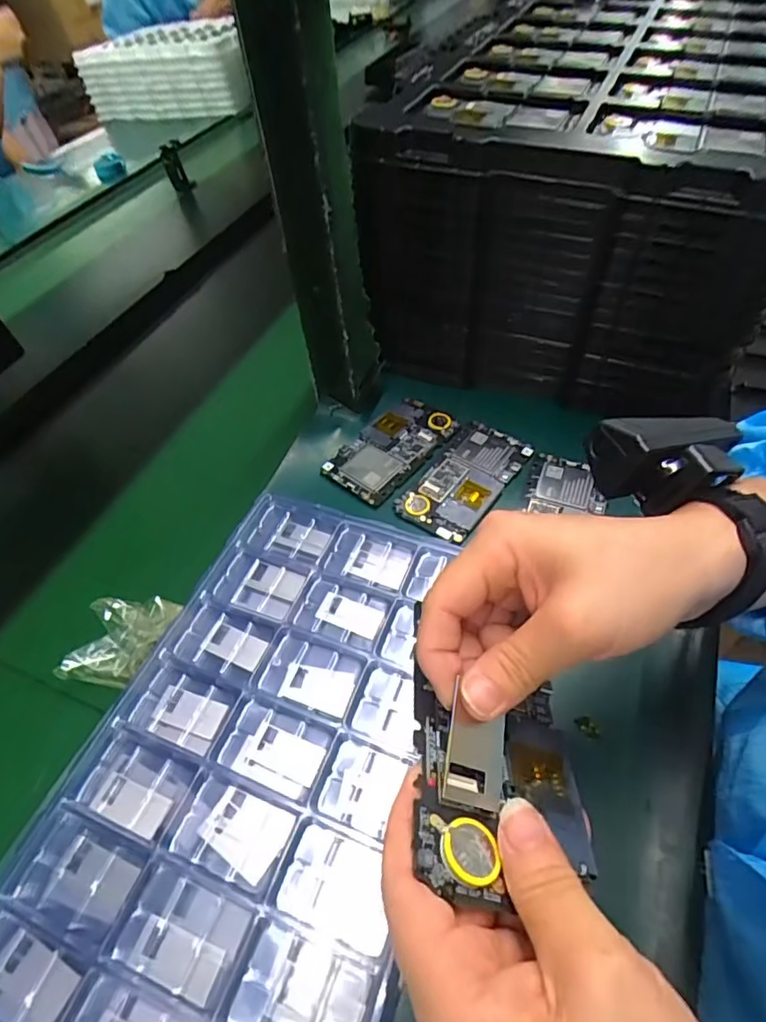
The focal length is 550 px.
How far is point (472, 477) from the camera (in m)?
0.458
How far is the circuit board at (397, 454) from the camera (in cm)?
48.7
